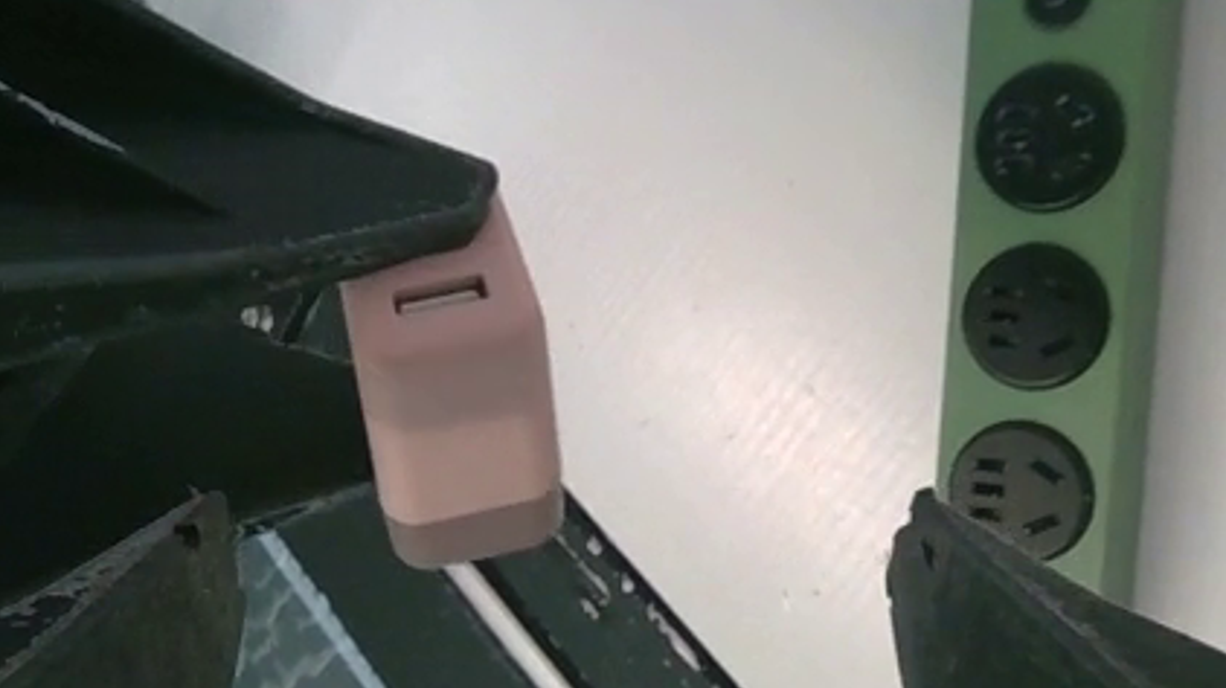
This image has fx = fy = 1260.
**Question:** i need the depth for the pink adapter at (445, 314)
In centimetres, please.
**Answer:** 16.6 centimetres

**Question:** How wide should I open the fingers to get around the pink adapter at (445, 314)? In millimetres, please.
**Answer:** 25 millimetres

